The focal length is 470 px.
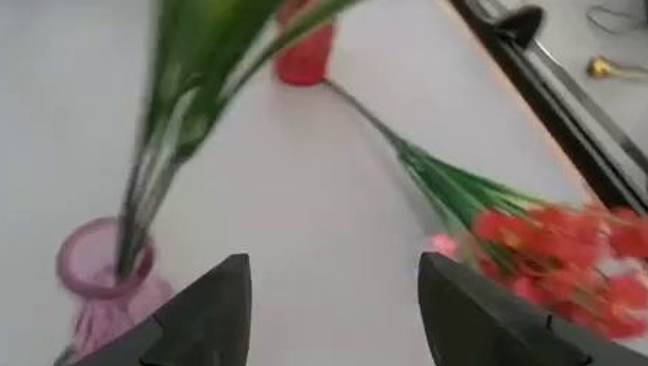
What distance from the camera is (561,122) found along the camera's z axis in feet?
1.476

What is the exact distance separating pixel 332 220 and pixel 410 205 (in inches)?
2.59

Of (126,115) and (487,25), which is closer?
(126,115)

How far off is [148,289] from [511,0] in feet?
9.620

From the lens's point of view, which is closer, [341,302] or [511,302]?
[511,302]

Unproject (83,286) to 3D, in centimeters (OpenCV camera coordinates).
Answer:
(-9.3, 4.0, 17.4)

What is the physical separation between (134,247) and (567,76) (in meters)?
2.472

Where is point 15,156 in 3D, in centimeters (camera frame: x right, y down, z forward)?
(-23.4, -2.0, 33.9)

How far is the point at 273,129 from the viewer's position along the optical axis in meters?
0.400

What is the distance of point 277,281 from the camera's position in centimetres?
30.8

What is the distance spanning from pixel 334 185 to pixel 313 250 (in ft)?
0.210

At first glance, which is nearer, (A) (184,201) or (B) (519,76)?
(A) (184,201)

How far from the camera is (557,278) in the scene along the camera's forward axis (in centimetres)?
27.2

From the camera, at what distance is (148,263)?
0.605 feet

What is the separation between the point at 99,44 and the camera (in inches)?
17.29

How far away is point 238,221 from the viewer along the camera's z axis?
0.334 meters

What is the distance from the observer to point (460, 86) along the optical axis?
1.591ft
